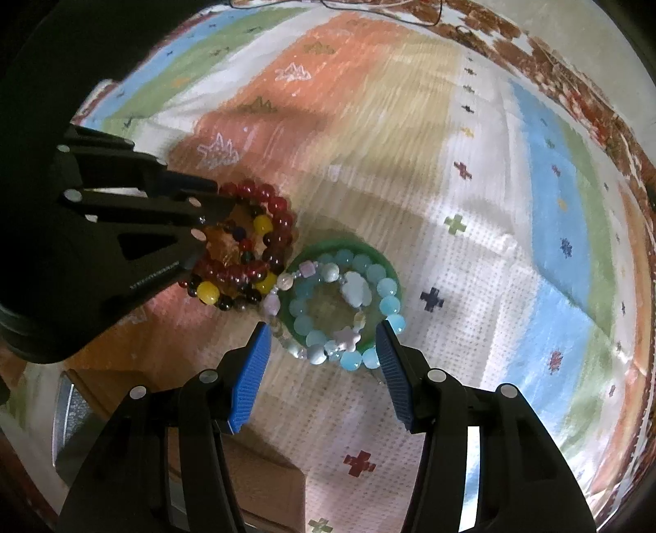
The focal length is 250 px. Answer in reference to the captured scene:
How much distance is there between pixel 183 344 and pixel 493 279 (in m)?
0.21

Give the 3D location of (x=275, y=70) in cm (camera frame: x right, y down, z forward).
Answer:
(-5.7, -21.6, 21.0)

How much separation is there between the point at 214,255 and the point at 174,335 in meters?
0.06

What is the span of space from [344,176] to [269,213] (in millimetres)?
59

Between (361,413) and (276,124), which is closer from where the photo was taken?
(361,413)

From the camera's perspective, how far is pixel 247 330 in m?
0.14

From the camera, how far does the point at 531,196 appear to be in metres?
0.18

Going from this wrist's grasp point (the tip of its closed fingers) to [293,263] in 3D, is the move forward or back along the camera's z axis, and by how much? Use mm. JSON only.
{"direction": "forward", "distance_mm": 27}

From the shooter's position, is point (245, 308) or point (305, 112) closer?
point (245, 308)

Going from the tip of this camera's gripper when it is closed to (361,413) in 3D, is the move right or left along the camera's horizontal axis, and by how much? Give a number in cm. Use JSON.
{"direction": "right", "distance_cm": 1.9}

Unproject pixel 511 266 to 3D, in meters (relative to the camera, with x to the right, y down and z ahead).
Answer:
(0.137, -0.001, 0.151)

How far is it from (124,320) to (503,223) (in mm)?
294

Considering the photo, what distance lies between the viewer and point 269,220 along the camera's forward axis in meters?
0.16

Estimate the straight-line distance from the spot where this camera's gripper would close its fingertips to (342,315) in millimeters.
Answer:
22

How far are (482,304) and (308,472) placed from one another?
15.8cm

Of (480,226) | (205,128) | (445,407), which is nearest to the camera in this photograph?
(445,407)

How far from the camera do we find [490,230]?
0.16m

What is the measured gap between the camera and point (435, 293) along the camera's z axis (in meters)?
0.15

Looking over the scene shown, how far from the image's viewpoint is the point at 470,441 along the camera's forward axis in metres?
0.12

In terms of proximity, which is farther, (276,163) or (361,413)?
(276,163)

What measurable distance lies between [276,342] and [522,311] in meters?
0.17

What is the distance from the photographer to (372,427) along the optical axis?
0.13 metres

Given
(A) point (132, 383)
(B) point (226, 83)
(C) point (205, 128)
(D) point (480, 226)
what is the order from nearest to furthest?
(A) point (132, 383) → (D) point (480, 226) → (C) point (205, 128) → (B) point (226, 83)

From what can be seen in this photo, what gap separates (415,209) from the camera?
6.48 inches

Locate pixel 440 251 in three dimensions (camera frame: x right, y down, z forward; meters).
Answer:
(0.075, -0.011, 0.157)

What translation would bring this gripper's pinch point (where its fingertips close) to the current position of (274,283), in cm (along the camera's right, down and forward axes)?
(-3.2, -2.7, 1.6)

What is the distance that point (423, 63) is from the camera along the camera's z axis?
22.9 cm
